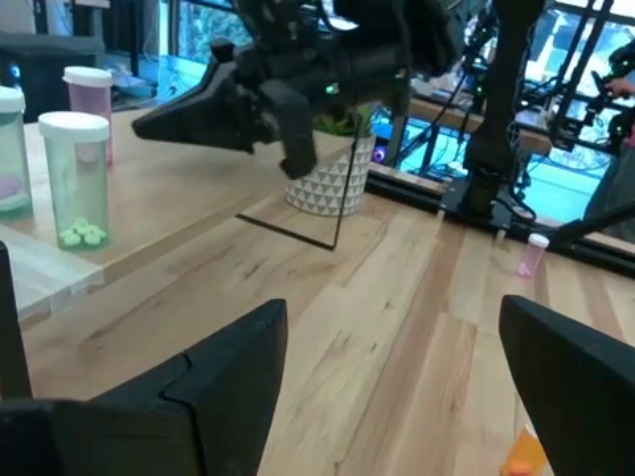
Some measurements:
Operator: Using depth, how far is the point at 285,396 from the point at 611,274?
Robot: 600 mm.
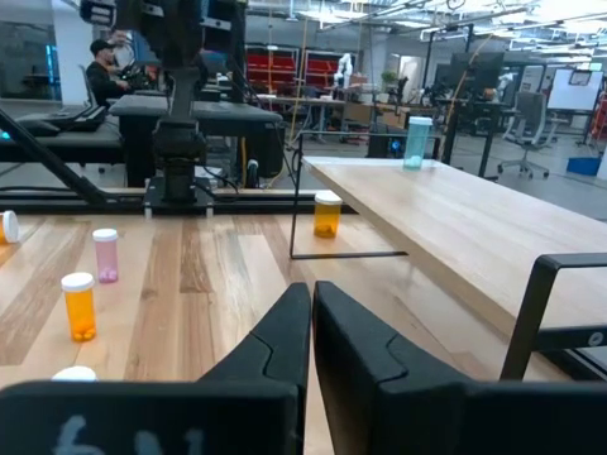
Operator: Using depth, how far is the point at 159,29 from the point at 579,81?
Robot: 4773 mm.
